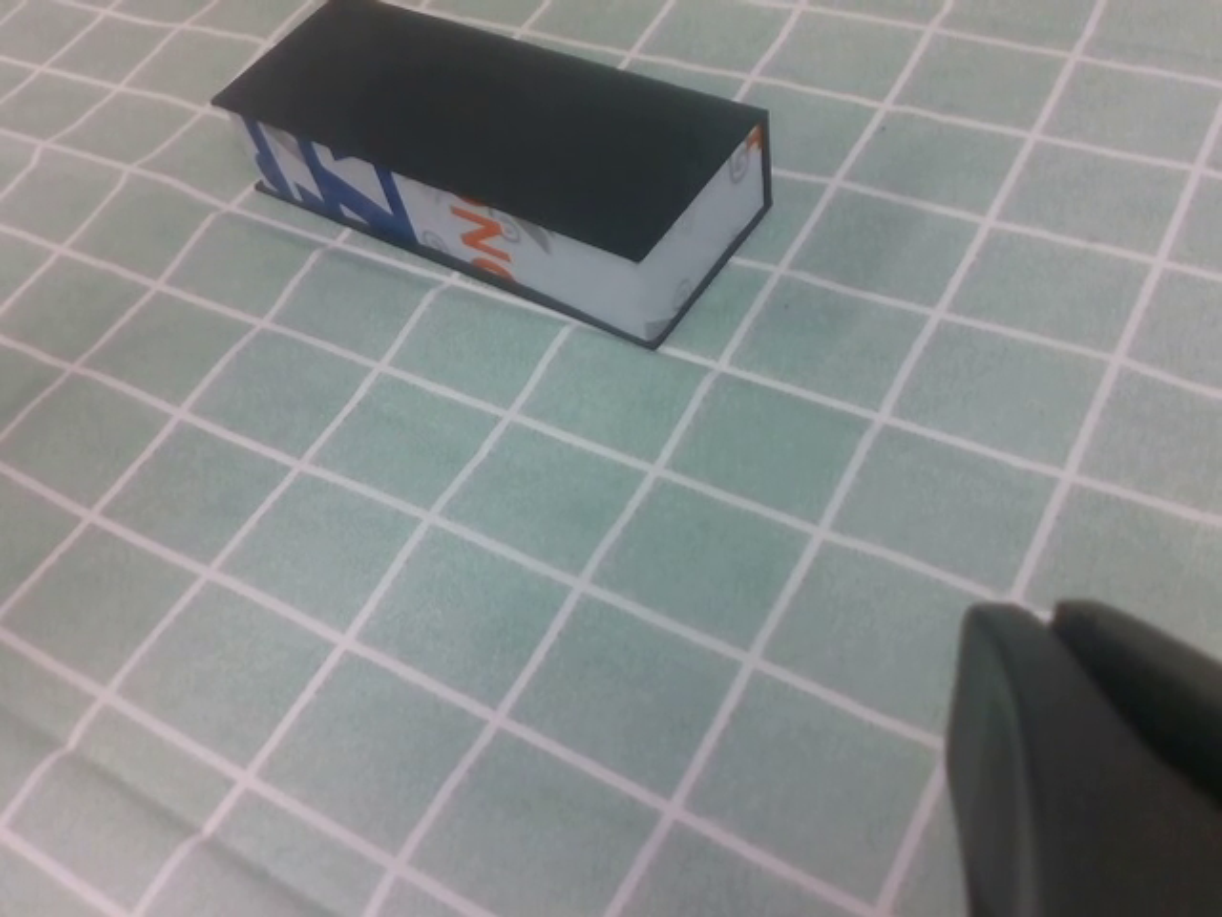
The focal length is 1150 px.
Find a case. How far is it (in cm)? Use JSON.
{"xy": [506, 153], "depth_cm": 35.3}
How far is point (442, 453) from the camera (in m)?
0.336
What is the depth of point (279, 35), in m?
0.473
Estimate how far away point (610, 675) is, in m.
0.287
